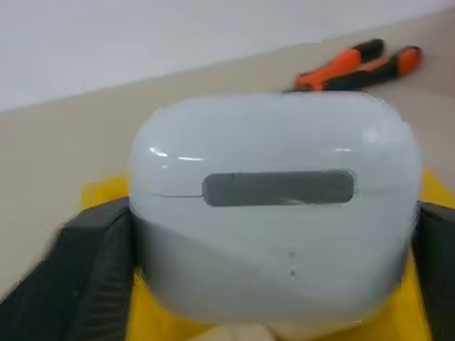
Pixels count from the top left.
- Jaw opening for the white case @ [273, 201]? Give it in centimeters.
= 5.1
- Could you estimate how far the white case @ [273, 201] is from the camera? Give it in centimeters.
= 8.5
